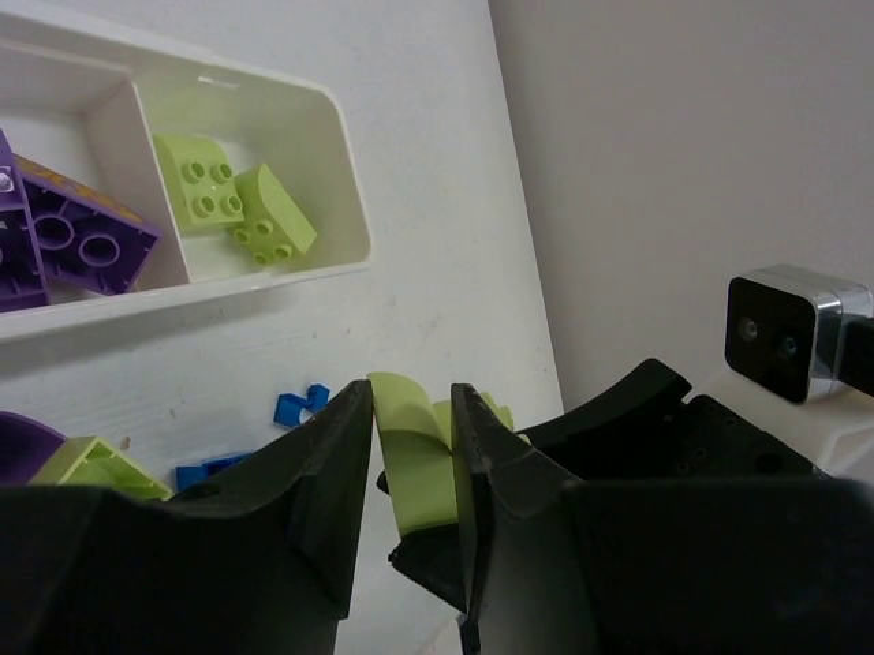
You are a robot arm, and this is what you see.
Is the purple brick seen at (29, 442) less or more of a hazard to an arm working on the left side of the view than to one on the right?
More.
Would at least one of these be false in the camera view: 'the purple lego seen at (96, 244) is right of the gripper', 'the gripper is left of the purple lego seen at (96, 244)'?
Yes.
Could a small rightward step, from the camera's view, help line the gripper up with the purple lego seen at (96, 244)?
No.
